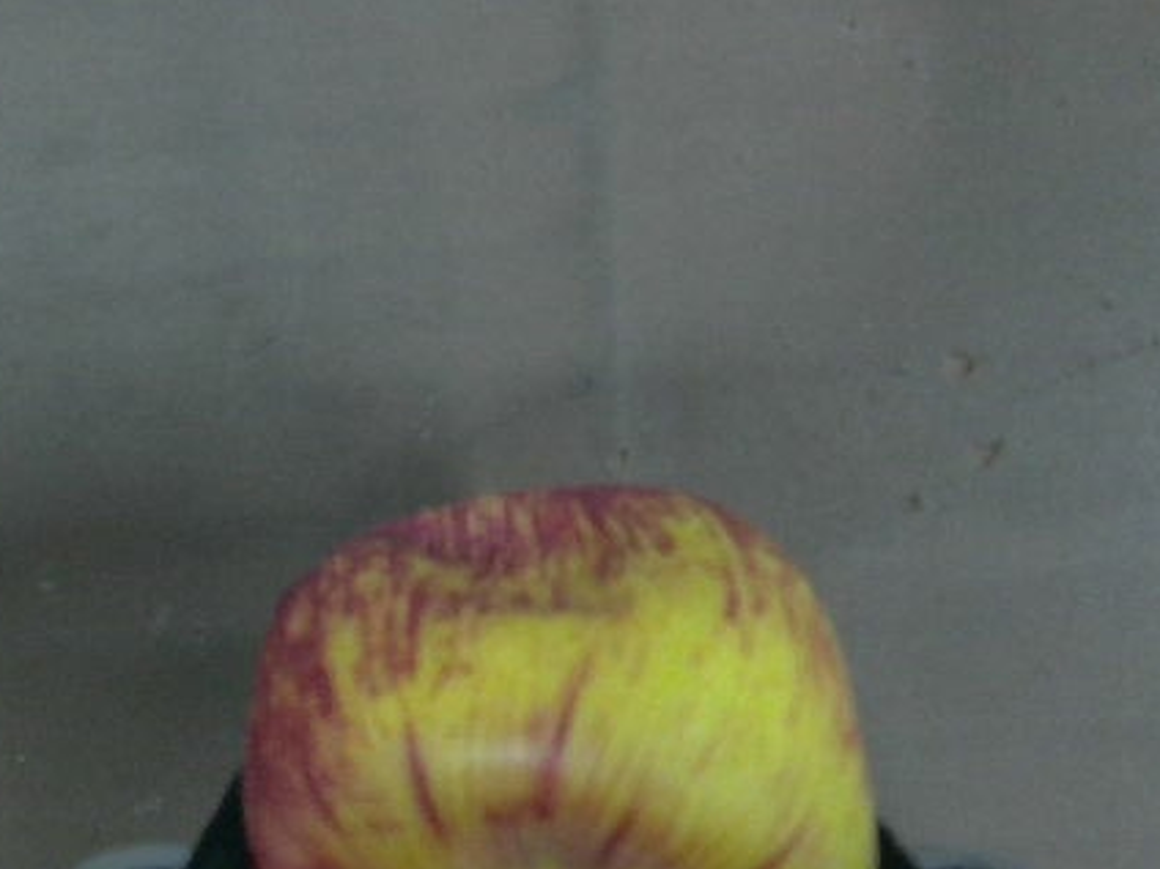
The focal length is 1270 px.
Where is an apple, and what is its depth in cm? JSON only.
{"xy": [558, 766], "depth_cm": 10.5}
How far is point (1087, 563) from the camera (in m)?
0.168
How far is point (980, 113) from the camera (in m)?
0.161
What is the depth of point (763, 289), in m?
0.165
